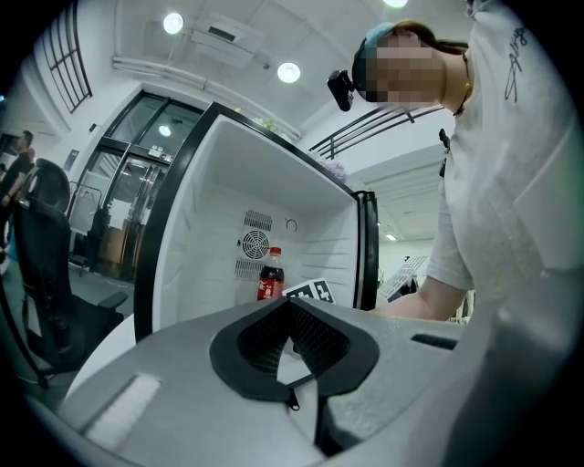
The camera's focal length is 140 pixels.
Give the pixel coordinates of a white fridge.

209,227

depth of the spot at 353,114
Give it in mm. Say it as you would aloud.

Two thousand one hundred sixty-one millimetres

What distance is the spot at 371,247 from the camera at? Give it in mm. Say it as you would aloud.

Three hundred twenty-three millimetres

